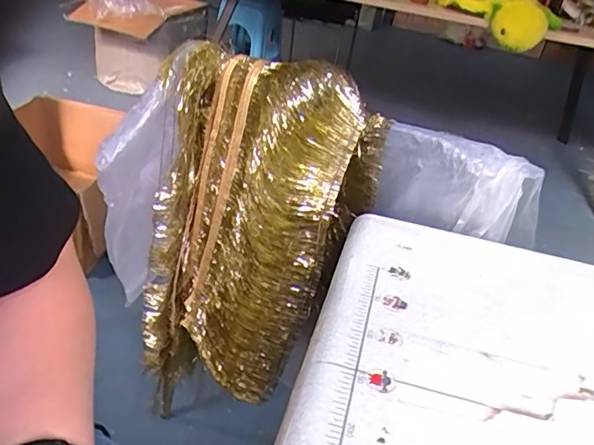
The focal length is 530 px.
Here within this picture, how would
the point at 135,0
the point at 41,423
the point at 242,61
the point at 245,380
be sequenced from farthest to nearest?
the point at 135,0
the point at 245,380
the point at 242,61
the point at 41,423

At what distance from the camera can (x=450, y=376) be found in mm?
424

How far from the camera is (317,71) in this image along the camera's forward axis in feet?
1.94

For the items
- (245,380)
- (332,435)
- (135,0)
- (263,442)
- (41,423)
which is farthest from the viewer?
(135,0)

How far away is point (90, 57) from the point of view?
8.652 ft

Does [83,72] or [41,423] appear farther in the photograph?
[83,72]

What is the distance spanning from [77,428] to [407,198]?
42.7 cm

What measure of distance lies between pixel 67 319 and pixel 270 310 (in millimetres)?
363

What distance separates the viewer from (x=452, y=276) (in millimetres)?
536

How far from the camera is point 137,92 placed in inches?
102.97

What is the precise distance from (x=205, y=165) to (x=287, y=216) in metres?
0.14

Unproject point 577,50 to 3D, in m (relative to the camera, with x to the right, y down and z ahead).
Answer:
(1.078, -0.661, 2.026)

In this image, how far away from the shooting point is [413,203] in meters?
0.62

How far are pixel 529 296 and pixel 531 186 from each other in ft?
0.41

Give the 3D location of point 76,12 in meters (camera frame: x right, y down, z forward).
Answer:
(-1.032, -0.982, 2.464)

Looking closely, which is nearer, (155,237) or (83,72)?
(155,237)

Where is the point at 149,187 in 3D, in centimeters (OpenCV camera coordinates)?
(-22.8, -5.4, 81.8)

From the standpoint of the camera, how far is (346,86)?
0.59 meters

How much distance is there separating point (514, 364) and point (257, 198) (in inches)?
13.10

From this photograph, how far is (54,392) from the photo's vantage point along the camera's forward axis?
0.32m

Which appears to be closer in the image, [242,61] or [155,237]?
[242,61]

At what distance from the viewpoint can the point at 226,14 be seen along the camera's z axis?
248.2cm

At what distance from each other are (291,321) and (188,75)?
1.151ft
